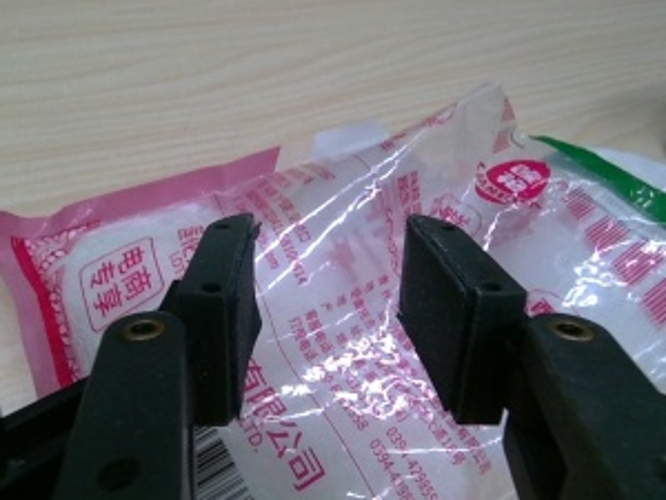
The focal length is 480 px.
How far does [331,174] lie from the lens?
14.6cm

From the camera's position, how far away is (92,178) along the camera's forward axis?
192 mm

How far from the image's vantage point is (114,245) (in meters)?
0.143

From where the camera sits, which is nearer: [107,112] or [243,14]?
[107,112]

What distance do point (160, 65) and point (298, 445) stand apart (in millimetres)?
211

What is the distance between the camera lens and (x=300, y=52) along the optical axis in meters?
0.279

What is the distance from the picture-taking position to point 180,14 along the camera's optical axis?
27.8cm

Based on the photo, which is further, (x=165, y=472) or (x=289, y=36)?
(x=289, y=36)

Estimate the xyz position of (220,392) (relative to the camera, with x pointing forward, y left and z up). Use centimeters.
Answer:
(8.2, 1.9, -2.5)

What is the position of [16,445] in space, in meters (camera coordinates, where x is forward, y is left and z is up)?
(0.062, 0.043, -0.026)

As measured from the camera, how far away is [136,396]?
0.058 meters

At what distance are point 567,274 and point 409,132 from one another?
0.067m

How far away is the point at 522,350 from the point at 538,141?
0.138 meters

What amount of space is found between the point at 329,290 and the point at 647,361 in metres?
0.091

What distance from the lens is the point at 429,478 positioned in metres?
0.120

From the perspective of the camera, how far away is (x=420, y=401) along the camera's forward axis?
5.09 inches

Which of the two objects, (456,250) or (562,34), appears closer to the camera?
(456,250)

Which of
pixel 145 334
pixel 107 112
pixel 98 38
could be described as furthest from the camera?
pixel 98 38

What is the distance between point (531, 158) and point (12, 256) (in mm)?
185

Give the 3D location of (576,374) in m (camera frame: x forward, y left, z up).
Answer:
(0.064, -0.031, -0.016)

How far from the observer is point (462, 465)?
124 millimetres

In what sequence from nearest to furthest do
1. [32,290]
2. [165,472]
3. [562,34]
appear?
[165,472], [32,290], [562,34]

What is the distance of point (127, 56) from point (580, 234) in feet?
0.742
